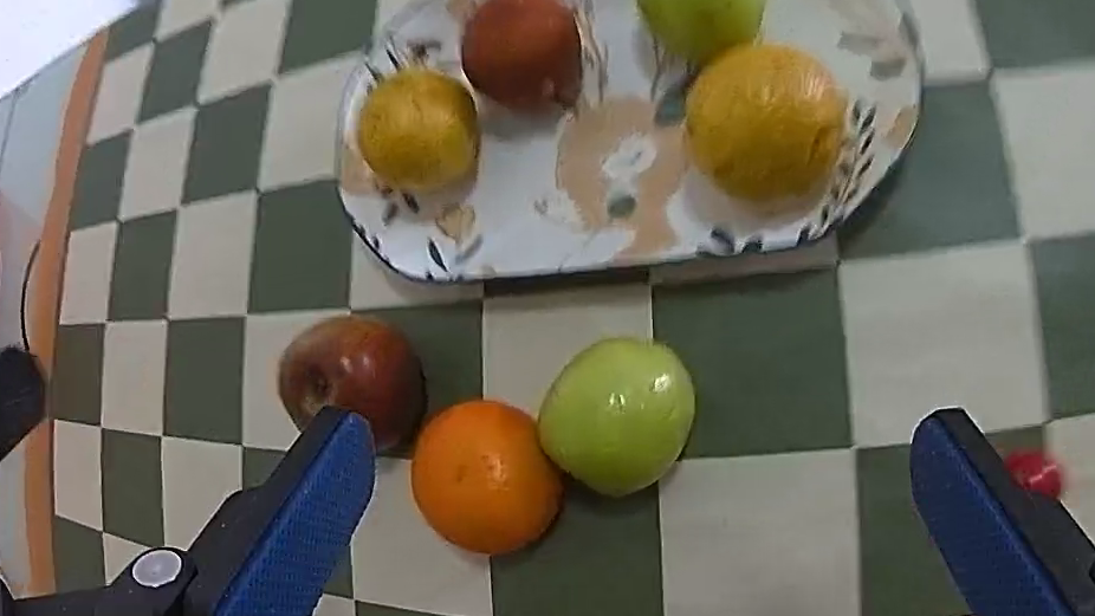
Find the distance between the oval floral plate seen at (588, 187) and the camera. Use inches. Somewhere near 12.9 inches.
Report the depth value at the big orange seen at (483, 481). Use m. Around 0.261 metres.
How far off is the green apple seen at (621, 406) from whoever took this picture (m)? Approximately 0.253 metres.
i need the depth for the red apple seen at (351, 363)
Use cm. Approximately 28.8 centimetres.
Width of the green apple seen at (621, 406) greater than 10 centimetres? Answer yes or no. No.
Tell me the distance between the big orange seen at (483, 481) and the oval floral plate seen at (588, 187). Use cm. ~13.7 centimetres
